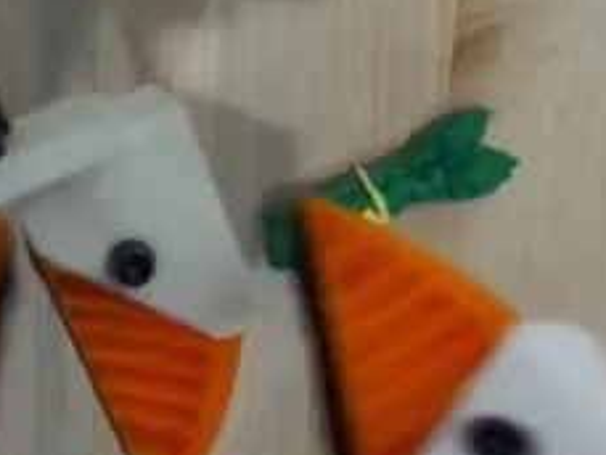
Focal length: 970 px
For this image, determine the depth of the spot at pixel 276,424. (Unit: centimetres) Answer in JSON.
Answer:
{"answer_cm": 41.6}
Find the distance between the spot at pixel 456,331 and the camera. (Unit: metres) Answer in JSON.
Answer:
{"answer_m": 0.155}
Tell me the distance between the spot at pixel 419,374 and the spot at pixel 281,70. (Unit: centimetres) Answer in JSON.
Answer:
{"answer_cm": 24.4}
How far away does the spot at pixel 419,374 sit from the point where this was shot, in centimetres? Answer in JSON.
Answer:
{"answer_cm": 14.6}
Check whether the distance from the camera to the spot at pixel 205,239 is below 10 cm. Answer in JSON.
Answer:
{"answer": false}
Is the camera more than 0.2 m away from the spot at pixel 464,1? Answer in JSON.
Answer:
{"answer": true}
